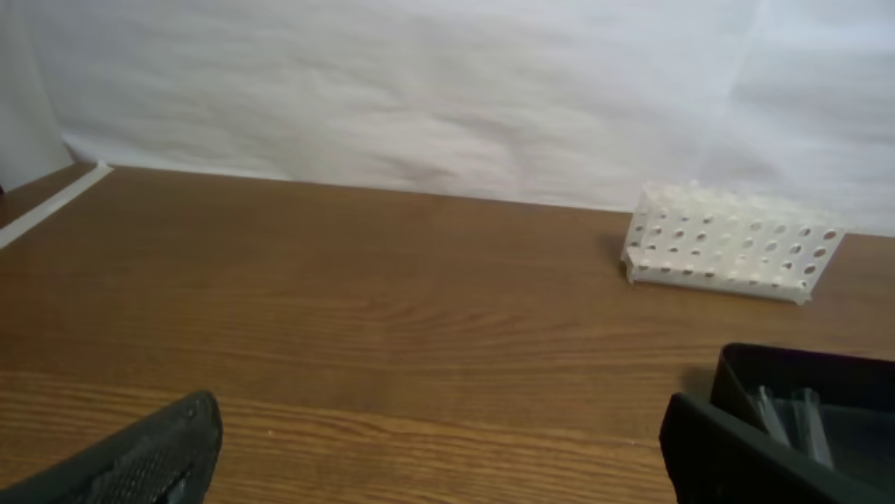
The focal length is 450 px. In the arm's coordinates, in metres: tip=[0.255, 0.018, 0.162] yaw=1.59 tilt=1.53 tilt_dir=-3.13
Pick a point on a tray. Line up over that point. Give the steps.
Tray: at (863, 429)
Where the gripper would land: below the image
Error right in the image ≈ 0.303 m
Error up in the image ≈ 0.169 m
Image right, in the arm's axes = (cos(yaw), sin(yaw)) = (cos(1.59), sin(1.59)) = (-0.019, 1.000)
Image up, in the arm's axes = (-sin(yaw), cos(yaw)) = (-1.000, -0.019)
Move = error right * image right + error up * image up = 0.303 * (-0.019, 1.000) + 0.169 * (-1.000, -0.019) = (-0.175, 0.300) m
Target = tip + move = (0.255, 0.018) + (-0.175, 0.300) = (0.080, 0.318) m
Length of the move = sqrt((-0.175)^2 + 0.300^2) = 0.347 m
Lined up before the move (within 0.02 m)? 0.347 >= 0.02, so no
